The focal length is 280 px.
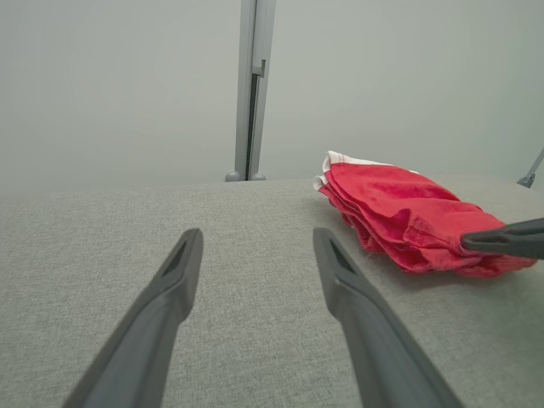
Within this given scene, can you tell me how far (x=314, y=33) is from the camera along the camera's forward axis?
1.983ft

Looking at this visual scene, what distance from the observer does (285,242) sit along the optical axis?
0.271 metres

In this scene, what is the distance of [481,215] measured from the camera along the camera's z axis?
0.280 m

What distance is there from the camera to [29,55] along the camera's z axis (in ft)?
1.589

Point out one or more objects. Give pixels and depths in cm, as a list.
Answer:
- back wall (72, 84): 53.0 cm

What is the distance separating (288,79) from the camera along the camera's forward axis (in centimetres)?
63.9

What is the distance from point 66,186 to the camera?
0.620 meters

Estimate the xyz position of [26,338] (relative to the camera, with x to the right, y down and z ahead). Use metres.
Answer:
(-0.155, 0.085, 0.159)

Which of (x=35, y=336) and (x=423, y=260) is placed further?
(x=423, y=260)

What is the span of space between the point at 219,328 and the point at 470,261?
0.208 meters

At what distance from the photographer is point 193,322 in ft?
0.600

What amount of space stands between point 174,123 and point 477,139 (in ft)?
3.057

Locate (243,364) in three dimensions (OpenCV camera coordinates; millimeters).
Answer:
(-17, 98, 163)

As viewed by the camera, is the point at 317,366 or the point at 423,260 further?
the point at 423,260

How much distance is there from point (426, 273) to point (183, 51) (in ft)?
1.919

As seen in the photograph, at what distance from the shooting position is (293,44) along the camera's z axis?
0.606 metres

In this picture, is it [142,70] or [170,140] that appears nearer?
[142,70]

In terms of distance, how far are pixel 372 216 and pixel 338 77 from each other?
523 millimetres
